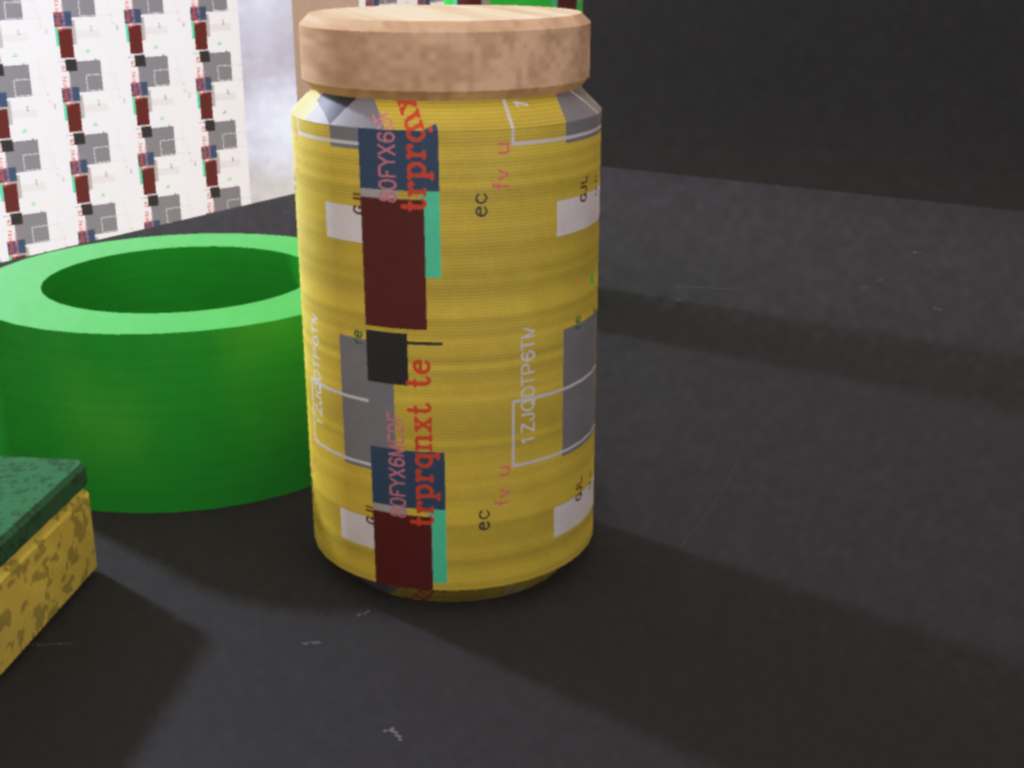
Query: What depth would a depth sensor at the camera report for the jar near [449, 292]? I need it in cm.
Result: 26
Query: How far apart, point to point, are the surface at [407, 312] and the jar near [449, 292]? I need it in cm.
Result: 1
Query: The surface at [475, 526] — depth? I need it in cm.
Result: 28
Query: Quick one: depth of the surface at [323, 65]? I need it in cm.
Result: 26
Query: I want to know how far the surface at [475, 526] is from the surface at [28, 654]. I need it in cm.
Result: 10
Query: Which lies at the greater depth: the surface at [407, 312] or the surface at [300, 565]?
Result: surface at [300, 565]
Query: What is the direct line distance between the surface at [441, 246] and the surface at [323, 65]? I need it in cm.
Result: 4
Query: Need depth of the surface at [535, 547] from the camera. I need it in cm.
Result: 29
